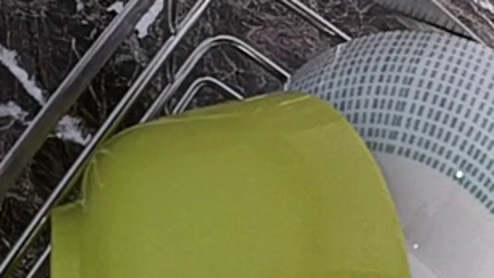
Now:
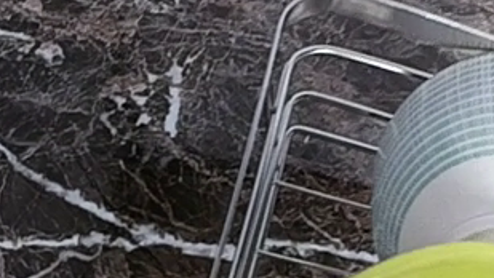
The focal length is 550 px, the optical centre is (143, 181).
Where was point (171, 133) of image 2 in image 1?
[140, 33]
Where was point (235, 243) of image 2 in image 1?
hidden
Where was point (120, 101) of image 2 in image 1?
out of view
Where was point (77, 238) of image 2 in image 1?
out of view
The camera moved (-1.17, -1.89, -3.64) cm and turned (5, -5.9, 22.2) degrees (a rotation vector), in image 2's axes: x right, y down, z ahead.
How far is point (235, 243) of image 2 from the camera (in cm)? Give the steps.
In image 1: hidden, so can't triangulate
Estimated depth ≈ 24.9 cm
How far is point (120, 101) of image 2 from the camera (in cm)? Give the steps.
In image 1: out of view, so can't triangulate
Estimated depth ≈ 27.2 cm
